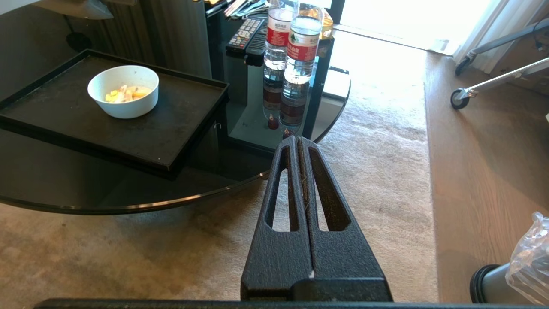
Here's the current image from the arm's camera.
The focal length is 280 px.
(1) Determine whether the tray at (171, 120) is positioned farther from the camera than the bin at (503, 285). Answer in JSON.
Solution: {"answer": false}
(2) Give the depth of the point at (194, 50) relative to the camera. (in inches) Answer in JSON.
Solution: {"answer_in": 27.5}
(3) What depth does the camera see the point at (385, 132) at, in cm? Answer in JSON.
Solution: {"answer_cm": 124.8}
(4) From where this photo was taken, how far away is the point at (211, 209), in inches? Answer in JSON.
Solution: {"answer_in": 35.3}
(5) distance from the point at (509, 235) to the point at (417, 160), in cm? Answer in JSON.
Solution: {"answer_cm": 39.4}
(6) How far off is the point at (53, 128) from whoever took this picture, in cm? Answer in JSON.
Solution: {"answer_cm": 46.6}
